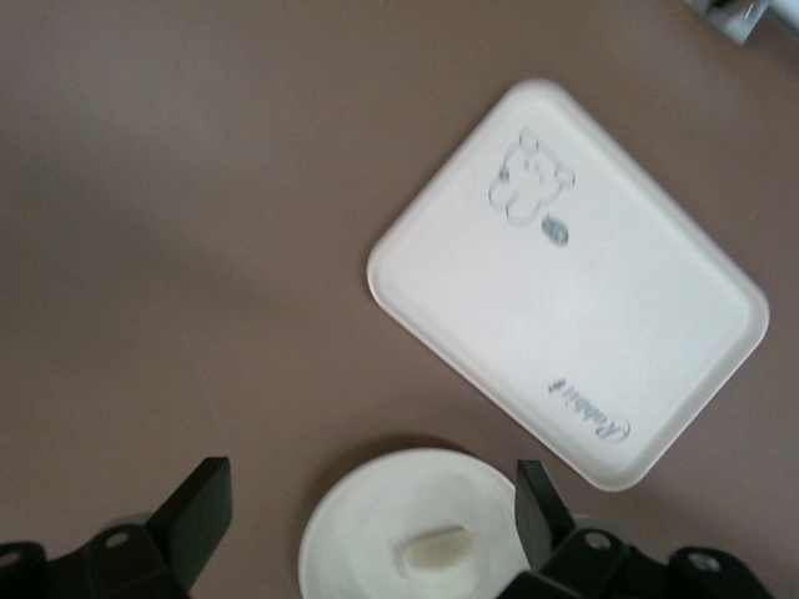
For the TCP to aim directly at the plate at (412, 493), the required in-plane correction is 18mm to the right and 114mm down.
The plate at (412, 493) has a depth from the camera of 399mm.
